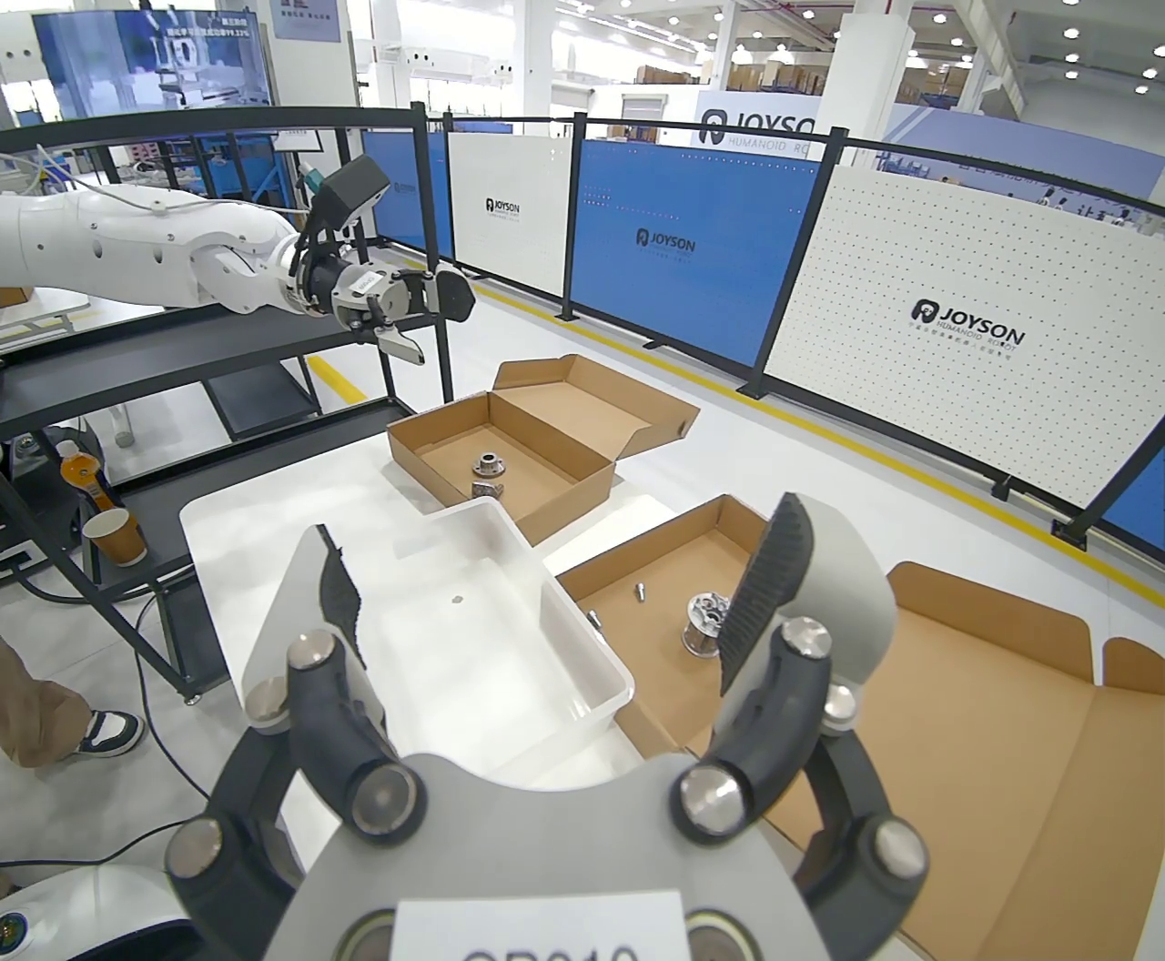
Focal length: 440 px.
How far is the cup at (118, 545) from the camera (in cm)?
77.9
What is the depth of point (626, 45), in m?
3.899
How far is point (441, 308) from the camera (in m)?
0.446
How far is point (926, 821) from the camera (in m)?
0.292
